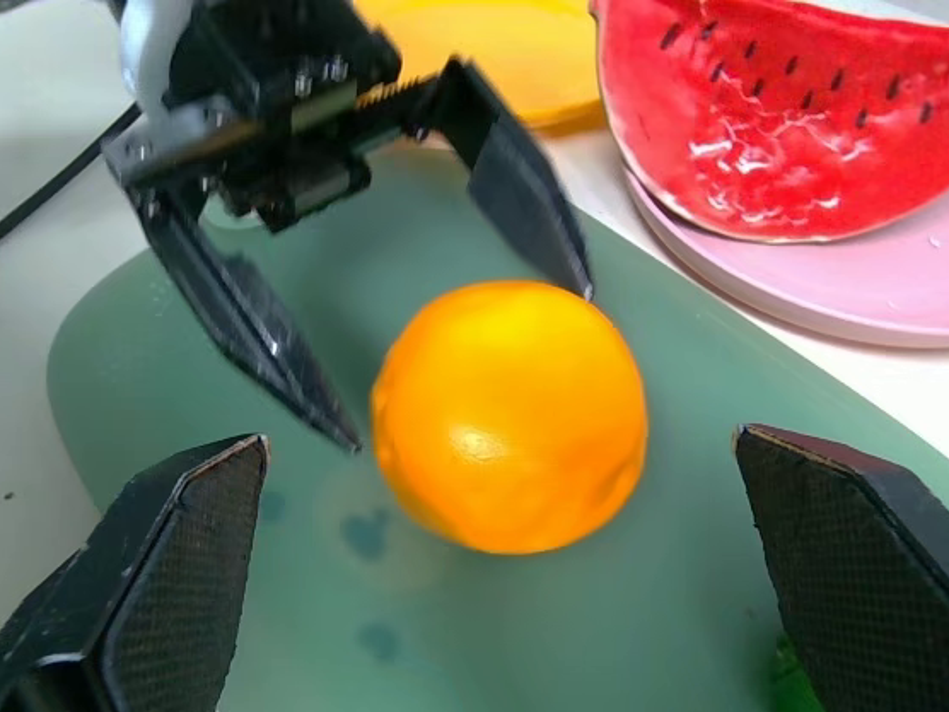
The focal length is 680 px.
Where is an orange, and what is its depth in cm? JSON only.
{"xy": [511, 426], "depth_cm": 15.3}
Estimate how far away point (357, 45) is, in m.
0.157
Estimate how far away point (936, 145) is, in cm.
24.6
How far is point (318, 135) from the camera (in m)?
0.180
